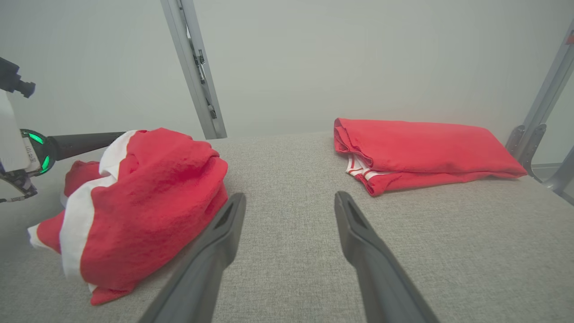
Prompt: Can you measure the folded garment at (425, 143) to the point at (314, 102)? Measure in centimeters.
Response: 43.7 cm

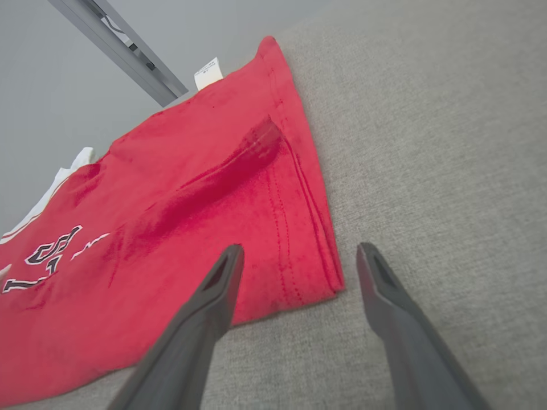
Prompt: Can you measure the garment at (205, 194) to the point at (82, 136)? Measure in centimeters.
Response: 73.0 cm

